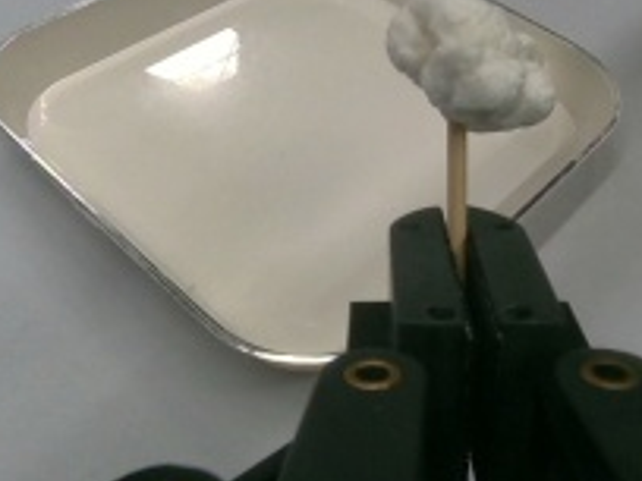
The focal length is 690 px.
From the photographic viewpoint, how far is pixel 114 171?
201 mm

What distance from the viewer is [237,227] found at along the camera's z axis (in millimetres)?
188

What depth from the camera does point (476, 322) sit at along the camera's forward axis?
0.086 m

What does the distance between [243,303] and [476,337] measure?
0.320ft

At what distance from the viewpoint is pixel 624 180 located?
20.5 cm

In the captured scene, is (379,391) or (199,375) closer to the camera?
(379,391)

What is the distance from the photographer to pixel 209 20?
0.246 m

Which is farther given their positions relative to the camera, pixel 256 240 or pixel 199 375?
pixel 256 240

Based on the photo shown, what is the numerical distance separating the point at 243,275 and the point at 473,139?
0.281 feet

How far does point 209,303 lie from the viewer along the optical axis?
0.174m

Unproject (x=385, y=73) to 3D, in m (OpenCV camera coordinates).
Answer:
(0.022, -0.057, 0.230)

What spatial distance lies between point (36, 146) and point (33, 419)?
0.281 feet

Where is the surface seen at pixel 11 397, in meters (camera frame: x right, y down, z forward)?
(-0.069, 0.035, 0.159)

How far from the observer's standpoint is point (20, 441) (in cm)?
15.3

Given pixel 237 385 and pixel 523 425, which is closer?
pixel 523 425

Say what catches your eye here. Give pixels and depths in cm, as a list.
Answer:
- shallow white square tray (234, 165): 20.3 cm

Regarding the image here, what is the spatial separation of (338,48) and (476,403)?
0.179 meters

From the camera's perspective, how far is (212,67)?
0.755ft
